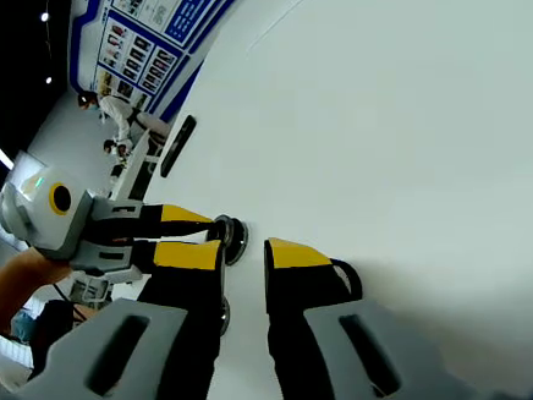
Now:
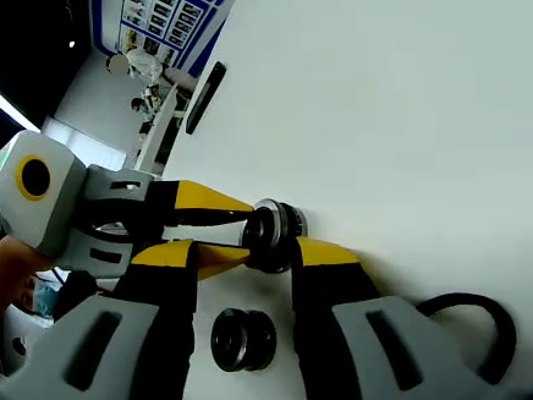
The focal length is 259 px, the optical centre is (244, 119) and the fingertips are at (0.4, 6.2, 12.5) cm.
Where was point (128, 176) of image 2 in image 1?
[124, 203]
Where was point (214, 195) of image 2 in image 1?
[188, 213]
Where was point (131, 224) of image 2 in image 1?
[130, 236]
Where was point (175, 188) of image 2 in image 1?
[160, 210]
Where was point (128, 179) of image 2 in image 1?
[125, 205]
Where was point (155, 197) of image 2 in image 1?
[146, 216]
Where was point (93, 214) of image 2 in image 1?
[98, 231]
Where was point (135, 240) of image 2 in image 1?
[133, 244]
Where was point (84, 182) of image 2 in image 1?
[91, 207]
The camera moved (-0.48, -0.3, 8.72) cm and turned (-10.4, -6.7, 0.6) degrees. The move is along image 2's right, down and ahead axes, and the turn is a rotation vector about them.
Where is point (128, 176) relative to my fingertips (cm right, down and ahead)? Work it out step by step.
In image 1: (124, 203)
Lens distortion: too large to triangulate
Depth ≈ 16.4 cm
Right of the camera ≈ -8.0 cm
Down from the camera ≈ 4.0 cm
From the fingertips = (right, down, depth) − fingertips = (-8.0, 4.0, 16.4) − (0.4, 6.2, 12.5) = (-8.4, -2.2, 3.9) cm
Is that point where the fingertips would close? no
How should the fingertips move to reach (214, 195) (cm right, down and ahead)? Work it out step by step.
In image 1: (188, 213)
Lens distortion: too large to triangulate
Depth ≈ 14.9 cm
Right of the camera = (x − centre x) × depth ÷ focal length = (214 − 244) × 14.9 ÷ 259 = -1.7 cm
Down from the camera = (y − centre y) × depth ÷ focal length = (195 − 119) × 14.9 ÷ 259 = 4.4 cm
From the fingertips = (right, down, depth) − fingertips = (-1.7, 4.4, 14.9) − (0.4, 6.2, 12.5) = (-2.1, -1.8, 2.4) cm
Is that point where the fingertips would close? no
